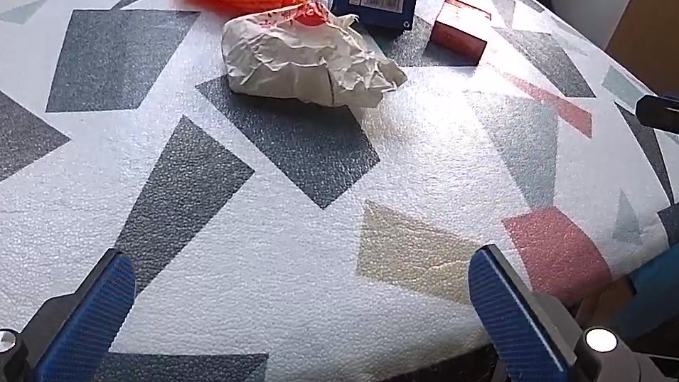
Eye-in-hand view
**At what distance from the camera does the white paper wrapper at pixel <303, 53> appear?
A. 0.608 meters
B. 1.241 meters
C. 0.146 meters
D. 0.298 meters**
D

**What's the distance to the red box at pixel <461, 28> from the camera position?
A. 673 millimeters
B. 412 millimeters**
B

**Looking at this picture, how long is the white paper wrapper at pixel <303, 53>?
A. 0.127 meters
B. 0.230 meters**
A

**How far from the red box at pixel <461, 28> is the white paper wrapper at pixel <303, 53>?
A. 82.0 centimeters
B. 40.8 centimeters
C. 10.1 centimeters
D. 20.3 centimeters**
D

